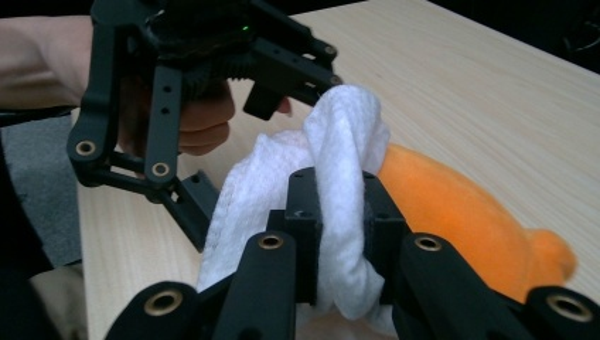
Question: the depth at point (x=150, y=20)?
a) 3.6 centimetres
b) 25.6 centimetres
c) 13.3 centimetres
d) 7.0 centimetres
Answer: c

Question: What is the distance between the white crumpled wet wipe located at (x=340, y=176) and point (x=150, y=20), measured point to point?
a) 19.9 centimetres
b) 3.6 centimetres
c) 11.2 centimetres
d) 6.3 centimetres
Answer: c

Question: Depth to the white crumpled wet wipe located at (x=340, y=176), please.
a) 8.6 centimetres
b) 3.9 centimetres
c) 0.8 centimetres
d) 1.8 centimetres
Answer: a

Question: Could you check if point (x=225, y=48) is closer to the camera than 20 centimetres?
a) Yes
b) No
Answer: a

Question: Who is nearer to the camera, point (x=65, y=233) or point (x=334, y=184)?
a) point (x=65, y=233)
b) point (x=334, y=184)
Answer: b

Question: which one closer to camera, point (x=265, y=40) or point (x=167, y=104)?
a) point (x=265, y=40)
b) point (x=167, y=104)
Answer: b

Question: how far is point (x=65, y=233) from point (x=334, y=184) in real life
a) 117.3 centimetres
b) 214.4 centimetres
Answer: a

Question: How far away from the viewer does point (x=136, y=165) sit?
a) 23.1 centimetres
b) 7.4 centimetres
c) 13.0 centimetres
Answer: c

